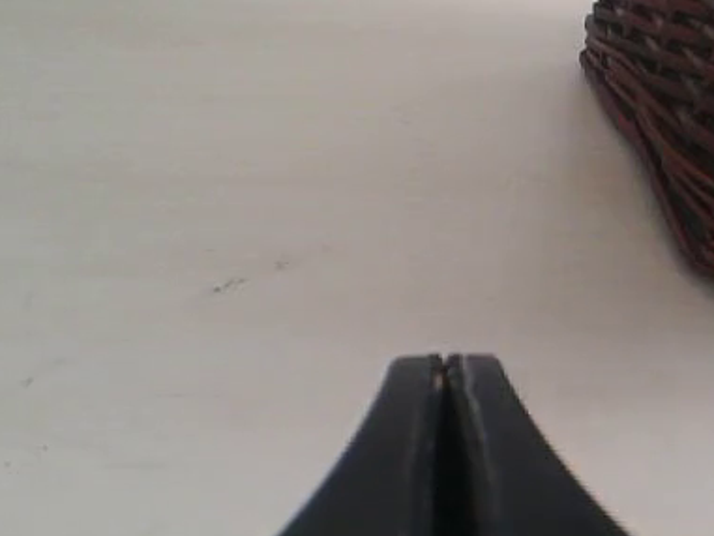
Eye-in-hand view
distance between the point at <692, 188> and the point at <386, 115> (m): 0.16
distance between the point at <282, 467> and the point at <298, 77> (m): 0.25
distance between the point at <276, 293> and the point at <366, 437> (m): 0.28
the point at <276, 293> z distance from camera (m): 0.38
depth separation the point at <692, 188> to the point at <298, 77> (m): 0.10
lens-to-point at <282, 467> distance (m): 0.32
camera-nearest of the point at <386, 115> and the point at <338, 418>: point at <338, 418>
